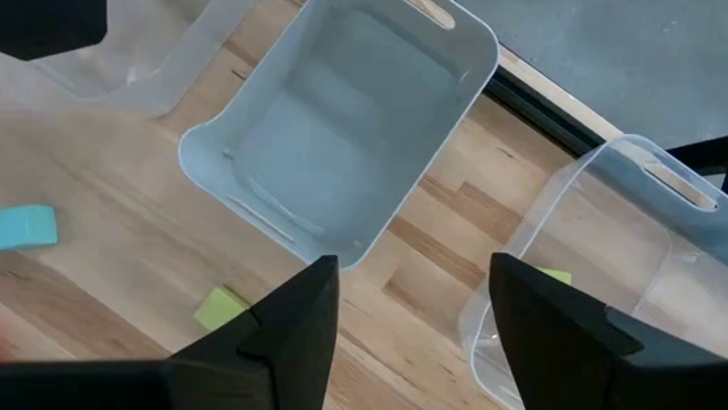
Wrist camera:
In the camera's view, which way, right or left, should the lime green block located at (221, 308) be pushed to move it away from the gripper?
1) left 2) right
1) left
A bar sliding in from the right side of the image would reach which one last, the light blue block located at (20, 227) or the lime green block located at (221, 308)?
1) the light blue block 2) the lime green block
1) the light blue block
